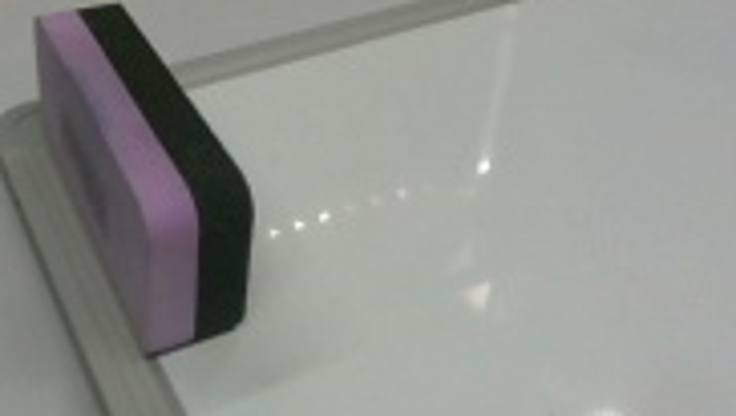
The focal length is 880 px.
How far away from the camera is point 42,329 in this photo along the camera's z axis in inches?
9.60

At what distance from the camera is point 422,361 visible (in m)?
0.241

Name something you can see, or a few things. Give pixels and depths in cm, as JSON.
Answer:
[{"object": "eraser", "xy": [143, 175], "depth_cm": 20.6}]

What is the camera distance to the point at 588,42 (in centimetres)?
36.7

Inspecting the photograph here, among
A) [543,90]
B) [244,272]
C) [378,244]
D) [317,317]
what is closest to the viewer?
[244,272]

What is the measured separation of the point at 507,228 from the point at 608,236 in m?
0.030

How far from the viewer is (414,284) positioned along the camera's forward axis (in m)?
0.260

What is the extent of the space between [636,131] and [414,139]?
80 mm

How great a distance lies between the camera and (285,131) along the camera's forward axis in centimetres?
30.7

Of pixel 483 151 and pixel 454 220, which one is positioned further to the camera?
pixel 483 151

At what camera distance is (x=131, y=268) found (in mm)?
222

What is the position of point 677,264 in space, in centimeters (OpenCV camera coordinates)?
(9.0, 1.6, 27.7)

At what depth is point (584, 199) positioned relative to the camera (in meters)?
0.294

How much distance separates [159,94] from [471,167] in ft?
0.377

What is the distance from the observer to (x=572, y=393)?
0.784ft

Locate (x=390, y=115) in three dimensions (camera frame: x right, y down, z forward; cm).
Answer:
(0.7, -3.4, 31.9)

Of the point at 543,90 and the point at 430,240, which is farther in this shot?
the point at 543,90
